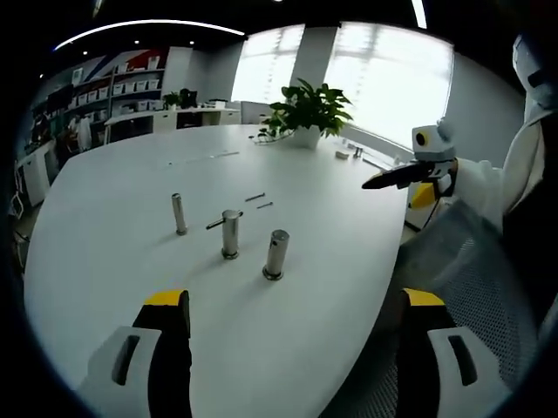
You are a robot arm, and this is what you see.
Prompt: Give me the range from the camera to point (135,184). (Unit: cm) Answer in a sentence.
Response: Relative to the camera, point (135,184) sits at a depth of 32 cm.

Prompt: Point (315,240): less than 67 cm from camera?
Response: yes

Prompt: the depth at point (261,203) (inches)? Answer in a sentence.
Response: From the lens, point (261,203) is about 14 in away.

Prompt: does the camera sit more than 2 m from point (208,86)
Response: yes

